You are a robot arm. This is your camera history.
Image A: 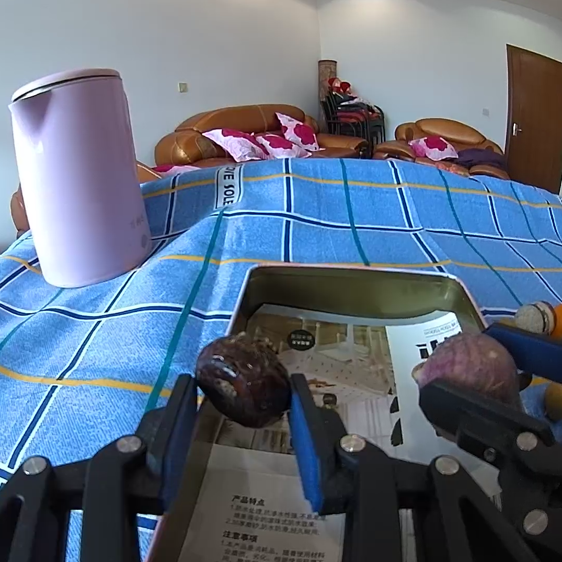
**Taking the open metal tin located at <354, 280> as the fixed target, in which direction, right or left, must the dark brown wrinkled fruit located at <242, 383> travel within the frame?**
Right

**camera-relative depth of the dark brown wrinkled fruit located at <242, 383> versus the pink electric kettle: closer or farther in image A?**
Closer

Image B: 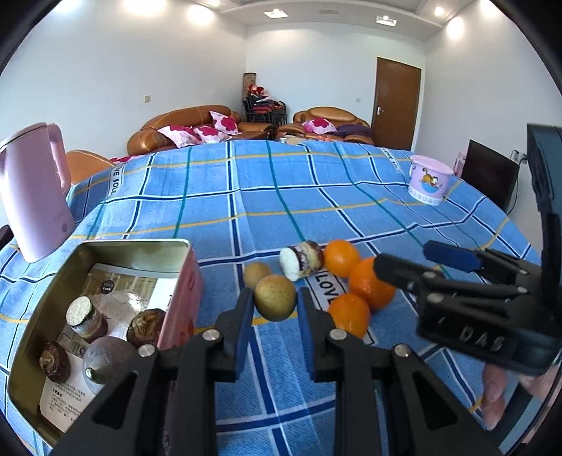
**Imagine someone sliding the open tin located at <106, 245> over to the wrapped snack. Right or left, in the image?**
Right

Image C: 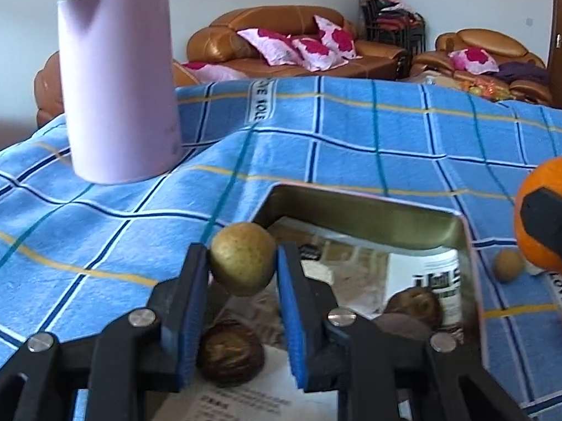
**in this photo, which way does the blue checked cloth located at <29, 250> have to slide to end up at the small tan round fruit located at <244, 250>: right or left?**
Right

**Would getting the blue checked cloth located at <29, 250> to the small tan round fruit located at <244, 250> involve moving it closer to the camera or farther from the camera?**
Closer

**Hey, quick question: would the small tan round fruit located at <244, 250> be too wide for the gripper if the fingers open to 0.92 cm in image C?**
Yes

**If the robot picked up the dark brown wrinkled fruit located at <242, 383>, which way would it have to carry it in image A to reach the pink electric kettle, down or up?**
Up

